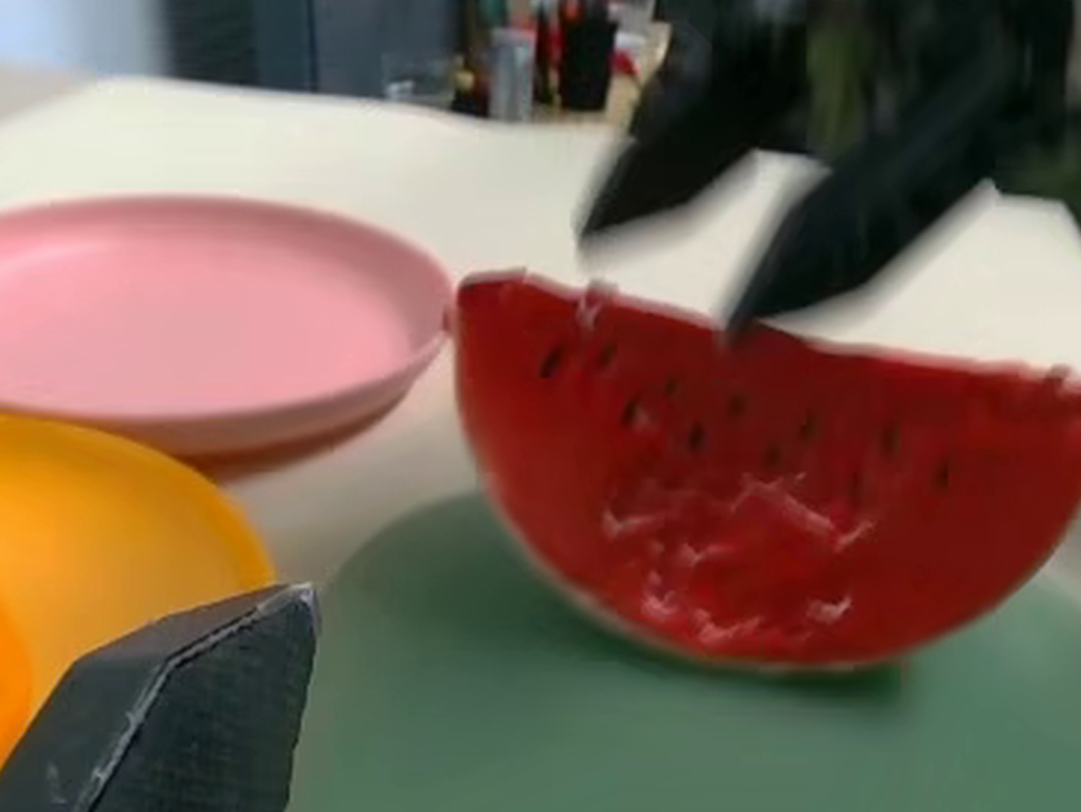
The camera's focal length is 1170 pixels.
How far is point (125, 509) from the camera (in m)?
0.306
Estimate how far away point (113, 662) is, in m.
0.075
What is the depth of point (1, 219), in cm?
43.6
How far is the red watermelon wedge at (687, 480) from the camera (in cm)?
26.9
